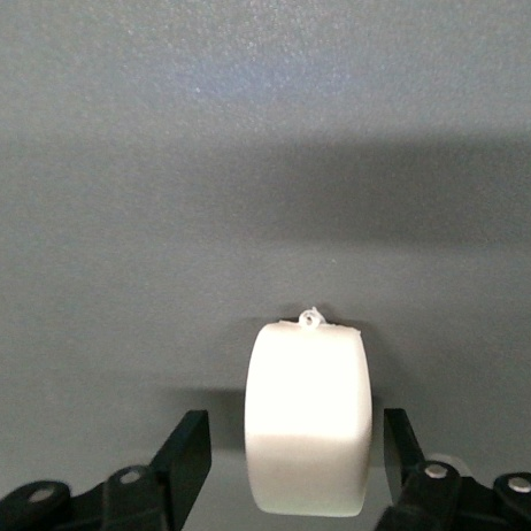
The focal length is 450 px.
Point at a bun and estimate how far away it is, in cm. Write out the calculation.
Location: (307, 403)
Edge pixels: (308, 309), (308, 515)
Apparent span = 515 - 309 = 206 px
Physical span ≈ 6.5 cm
Distance from the camera = focal length × physical span / apparent span = 450 × 6.5 / 206 = 14.2 cm
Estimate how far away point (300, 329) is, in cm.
14.2
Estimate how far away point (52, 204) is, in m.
0.140
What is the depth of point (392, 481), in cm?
14.0
